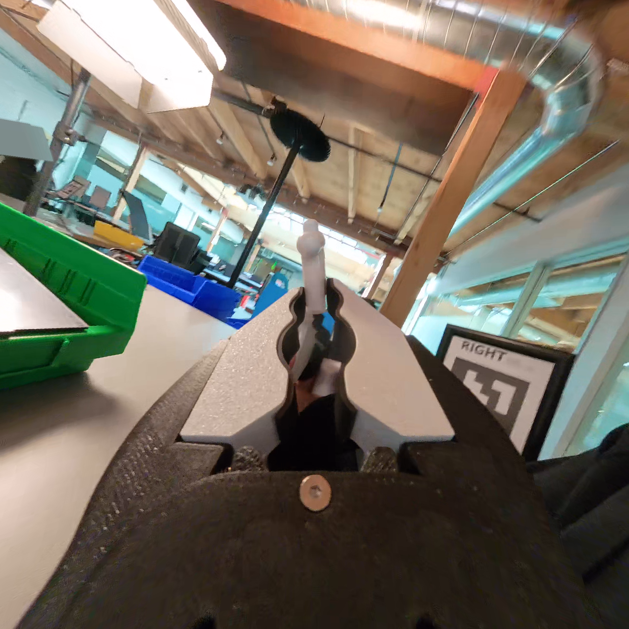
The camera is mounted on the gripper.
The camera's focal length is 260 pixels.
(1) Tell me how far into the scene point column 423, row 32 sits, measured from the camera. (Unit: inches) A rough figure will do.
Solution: Its depth is about 57 inches.
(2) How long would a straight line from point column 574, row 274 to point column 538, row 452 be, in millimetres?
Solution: About 3619 millimetres apart.
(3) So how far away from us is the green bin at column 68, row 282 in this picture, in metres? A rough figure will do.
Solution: 0.25 metres or so.
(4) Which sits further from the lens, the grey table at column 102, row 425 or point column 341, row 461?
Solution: The grey table at column 102, row 425, by depth.
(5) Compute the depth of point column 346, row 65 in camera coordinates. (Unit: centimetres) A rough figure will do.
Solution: Looks like 206 centimetres.
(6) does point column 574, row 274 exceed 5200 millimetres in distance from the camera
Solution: no
